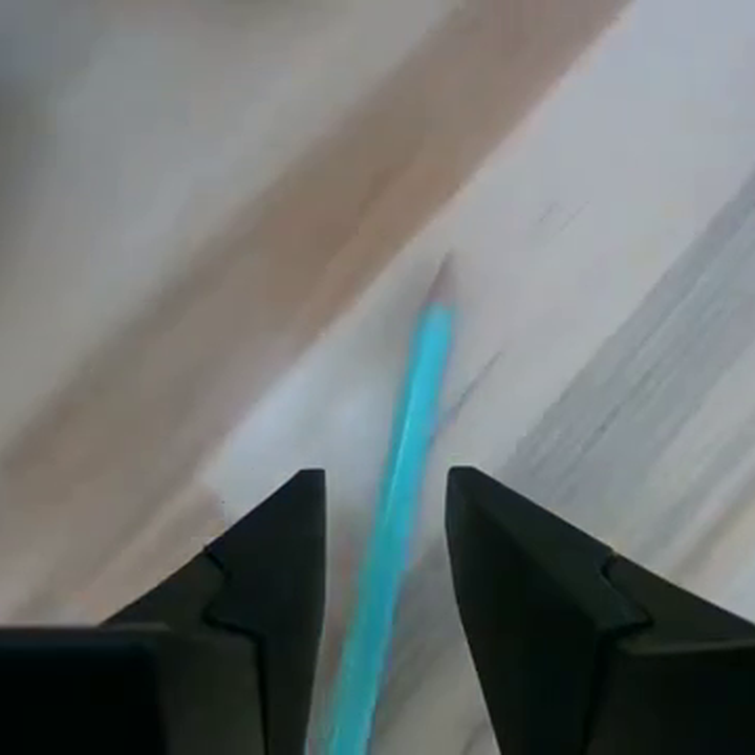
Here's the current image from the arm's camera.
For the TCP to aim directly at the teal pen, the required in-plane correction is 7 mm to the right and 4 mm up.
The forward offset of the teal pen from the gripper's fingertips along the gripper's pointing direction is 25 mm.
